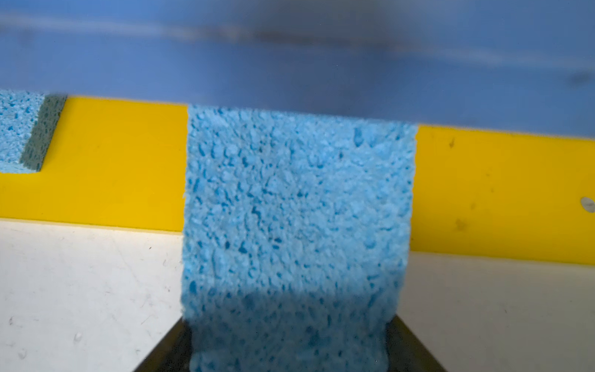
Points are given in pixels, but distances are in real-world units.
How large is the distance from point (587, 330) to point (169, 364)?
0.226m

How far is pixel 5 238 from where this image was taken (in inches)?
5.87

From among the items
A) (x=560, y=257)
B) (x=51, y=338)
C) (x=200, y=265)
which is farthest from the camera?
(x=560, y=257)

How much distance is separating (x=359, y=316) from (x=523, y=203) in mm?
156

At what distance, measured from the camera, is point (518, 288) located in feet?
0.532

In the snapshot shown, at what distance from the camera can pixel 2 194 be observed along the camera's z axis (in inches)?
5.71

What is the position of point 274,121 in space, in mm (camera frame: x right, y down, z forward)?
(-7, -19, 78)

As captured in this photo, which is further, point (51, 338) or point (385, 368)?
point (51, 338)

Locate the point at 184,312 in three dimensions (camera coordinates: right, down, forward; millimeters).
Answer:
(-34, 35, 76)

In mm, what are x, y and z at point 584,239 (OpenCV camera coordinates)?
(177, 30, 162)

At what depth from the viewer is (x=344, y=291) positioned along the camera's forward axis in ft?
0.257

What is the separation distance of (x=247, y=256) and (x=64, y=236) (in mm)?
150

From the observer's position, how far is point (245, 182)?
0.077m

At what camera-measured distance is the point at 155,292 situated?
0.147 m

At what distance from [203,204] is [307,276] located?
38 millimetres

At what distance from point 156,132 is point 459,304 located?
8.50 inches

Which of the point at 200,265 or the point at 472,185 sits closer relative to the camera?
the point at 200,265

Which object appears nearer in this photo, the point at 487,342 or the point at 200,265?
the point at 200,265

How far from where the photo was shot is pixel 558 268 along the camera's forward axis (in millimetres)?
168

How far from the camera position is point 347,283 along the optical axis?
7.8 cm

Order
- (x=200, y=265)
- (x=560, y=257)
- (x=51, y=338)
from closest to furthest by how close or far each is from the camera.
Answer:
(x=200, y=265), (x=51, y=338), (x=560, y=257)

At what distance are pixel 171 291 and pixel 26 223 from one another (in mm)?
102

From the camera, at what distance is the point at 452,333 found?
0.498ft
